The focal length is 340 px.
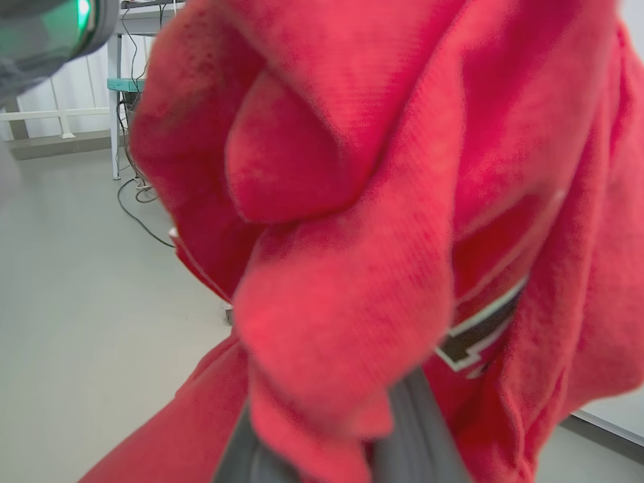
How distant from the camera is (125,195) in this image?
1.685 m

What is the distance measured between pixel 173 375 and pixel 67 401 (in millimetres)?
200

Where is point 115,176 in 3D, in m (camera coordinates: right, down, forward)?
(-1.132, -0.355, 1.905)

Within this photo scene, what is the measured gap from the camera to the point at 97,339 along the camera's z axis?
849 mm

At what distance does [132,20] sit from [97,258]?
0.897m

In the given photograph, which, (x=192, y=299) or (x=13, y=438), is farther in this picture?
(x=192, y=299)

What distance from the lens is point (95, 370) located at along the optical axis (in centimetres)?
76.5

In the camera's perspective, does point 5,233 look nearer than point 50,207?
Yes

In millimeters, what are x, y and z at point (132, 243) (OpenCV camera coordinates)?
(-699, 8, 1280)

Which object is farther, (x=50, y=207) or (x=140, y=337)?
(x=50, y=207)

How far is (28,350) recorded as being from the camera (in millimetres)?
804

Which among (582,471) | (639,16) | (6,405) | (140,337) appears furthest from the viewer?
(140,337)

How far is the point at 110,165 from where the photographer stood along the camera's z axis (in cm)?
213.8

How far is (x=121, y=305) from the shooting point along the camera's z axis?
0.971 m

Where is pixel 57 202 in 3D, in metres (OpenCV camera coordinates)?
(-1.218, -0.180, 1.595)

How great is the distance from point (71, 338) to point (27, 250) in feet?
1.916

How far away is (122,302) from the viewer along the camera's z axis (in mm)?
983

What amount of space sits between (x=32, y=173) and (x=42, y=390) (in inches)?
68.54

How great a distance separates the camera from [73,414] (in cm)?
66.7

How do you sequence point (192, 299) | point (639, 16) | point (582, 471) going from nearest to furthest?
point (639, 16) → point (582, 471) → point (192, 299)

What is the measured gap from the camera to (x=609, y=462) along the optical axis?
23.89 inches

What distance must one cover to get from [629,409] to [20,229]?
192.5 centimetres

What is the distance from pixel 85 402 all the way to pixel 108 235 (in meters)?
0.803
